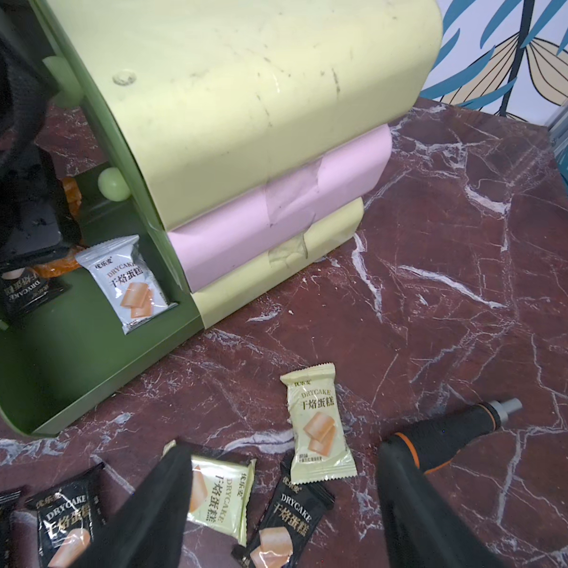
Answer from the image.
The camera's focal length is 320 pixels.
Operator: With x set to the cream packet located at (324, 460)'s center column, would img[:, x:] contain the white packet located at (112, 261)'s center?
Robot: No.
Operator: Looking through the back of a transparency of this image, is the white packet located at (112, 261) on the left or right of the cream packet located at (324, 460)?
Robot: Right.
